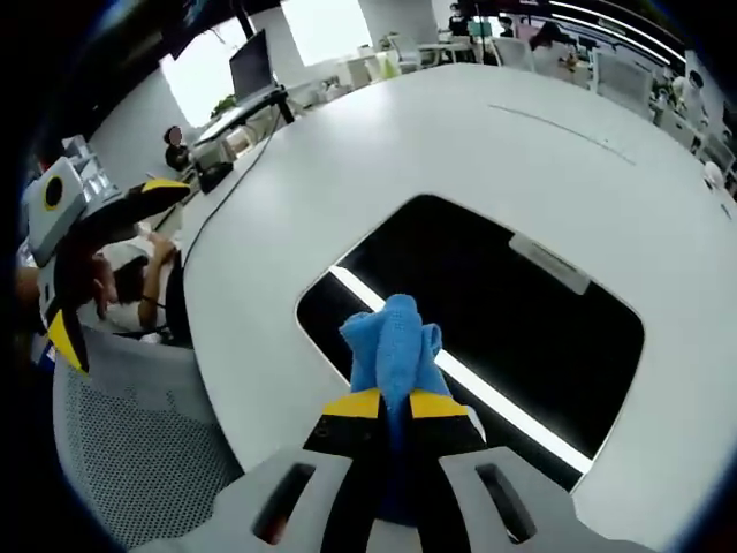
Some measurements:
From where the picture was taken, the point at (491,391) is about 5 in away.
In this image, the depth of the point at (270,145) is roughly 18 in.
The distance between the lens and the point at (385,84) is 22 in.
The image puts the point at (220,363) at a depth of 7 in.
When the point at (516,255) and the point at (463,416) are compared by camera distance, the farther is the point at (516,255).
The camera sees the point at (264,220) at a depth of 11 in.
The distance from the point at (270,145) to the point at (264,220) is 13 in.
